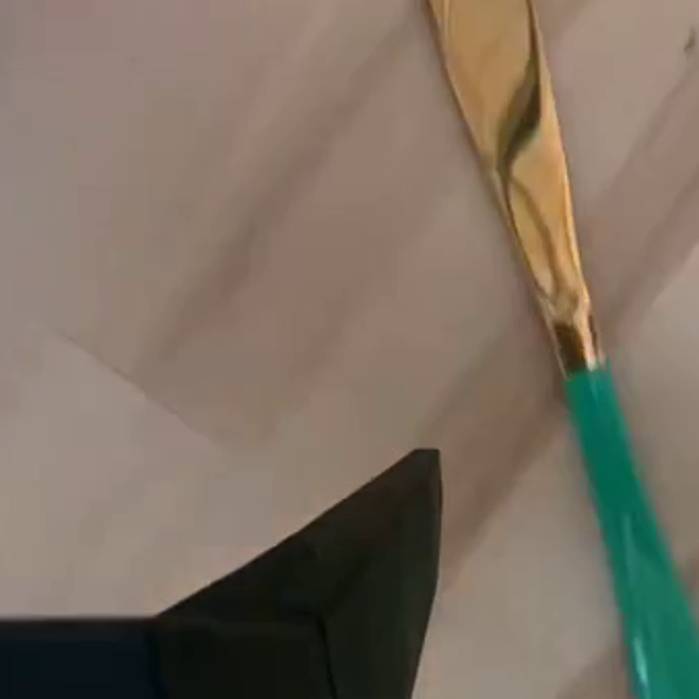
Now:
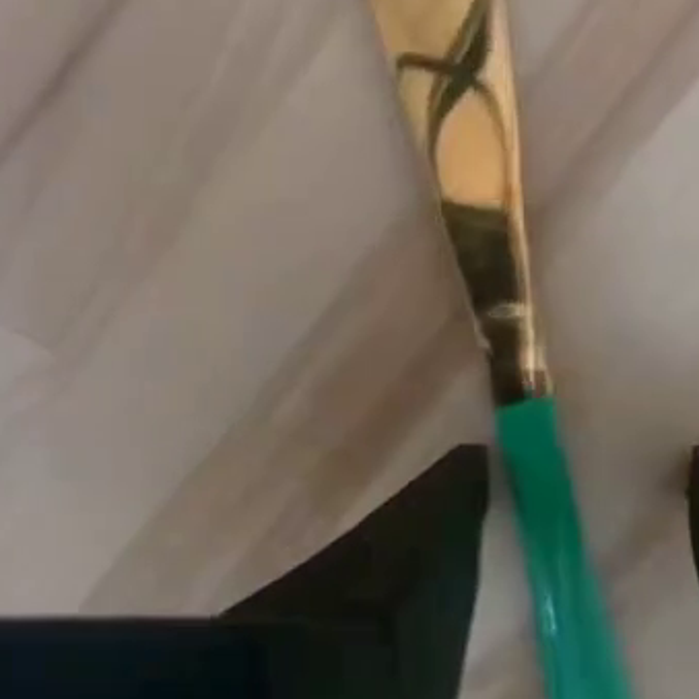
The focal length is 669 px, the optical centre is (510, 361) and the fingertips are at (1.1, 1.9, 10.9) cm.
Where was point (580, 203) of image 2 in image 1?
[633, 309]
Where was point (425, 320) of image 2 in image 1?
[528, 389]
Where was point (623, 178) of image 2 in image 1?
[665, 289]
